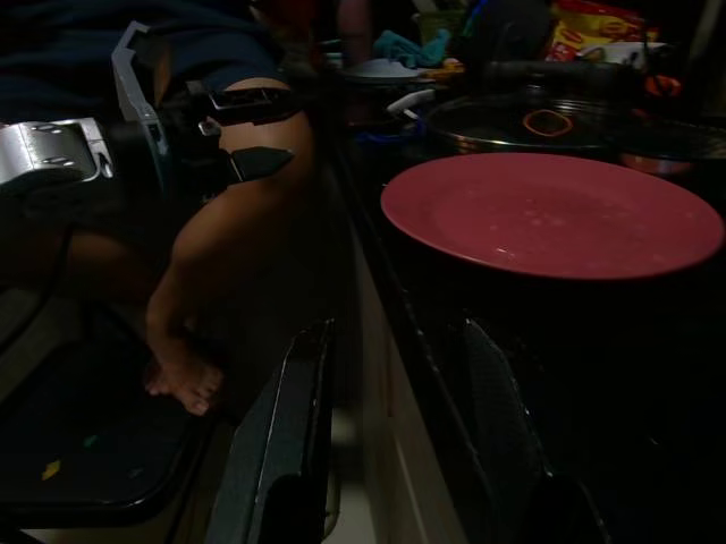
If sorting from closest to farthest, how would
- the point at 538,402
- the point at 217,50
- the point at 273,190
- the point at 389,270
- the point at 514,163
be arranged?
the point at 538,402 → the point at 389,270 → the point at 514,163 → the point at 273,190 → the point at 217,50

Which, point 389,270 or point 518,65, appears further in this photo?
point 518,65

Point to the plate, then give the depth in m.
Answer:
(549,213), 0.328 m

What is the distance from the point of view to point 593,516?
0.061 meters

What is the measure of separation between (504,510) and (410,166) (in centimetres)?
40.4

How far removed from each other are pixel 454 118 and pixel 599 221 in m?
0.298

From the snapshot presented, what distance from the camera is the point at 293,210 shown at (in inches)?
21.95

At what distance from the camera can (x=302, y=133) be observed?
551mm

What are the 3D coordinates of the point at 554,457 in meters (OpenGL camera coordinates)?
(0.028, -0.028, -0.066)

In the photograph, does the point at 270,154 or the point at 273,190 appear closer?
the point at 270,154

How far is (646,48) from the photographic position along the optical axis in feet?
1.900

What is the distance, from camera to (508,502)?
7.2 cm

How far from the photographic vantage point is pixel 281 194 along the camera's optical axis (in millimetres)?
538

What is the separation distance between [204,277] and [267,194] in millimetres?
192

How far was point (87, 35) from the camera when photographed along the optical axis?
658mm

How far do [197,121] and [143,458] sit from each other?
55.6 cm

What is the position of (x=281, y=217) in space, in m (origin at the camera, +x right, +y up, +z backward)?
(-0.099, 0.059, -0.561)

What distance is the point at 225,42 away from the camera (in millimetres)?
653
